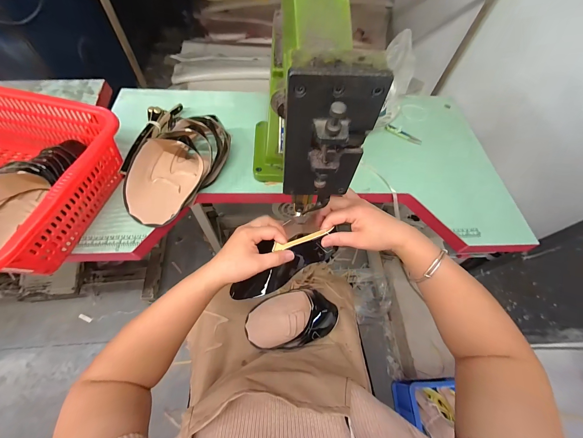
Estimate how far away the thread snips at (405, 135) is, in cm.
67.8
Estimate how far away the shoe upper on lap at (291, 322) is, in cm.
62.0
